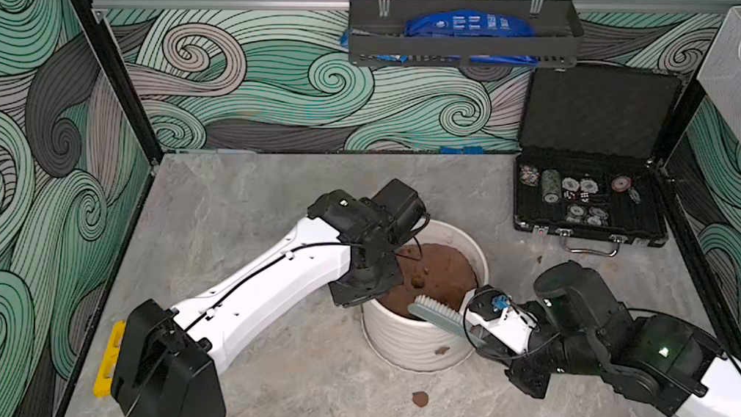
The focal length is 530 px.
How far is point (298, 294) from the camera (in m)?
0.532
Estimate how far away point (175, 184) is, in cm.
117.5
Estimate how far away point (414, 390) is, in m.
0.885
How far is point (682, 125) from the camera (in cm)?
117.8
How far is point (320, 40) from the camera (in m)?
1.054
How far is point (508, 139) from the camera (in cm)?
123.8
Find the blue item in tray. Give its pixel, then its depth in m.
(484, 23), 0.940 m
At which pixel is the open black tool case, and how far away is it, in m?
(588, 177), 1.177 m
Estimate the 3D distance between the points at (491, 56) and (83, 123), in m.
0.757
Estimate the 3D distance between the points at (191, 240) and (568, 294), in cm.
78.9
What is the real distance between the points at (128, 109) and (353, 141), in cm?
49.2
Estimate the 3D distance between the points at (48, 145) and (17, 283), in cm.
22.8
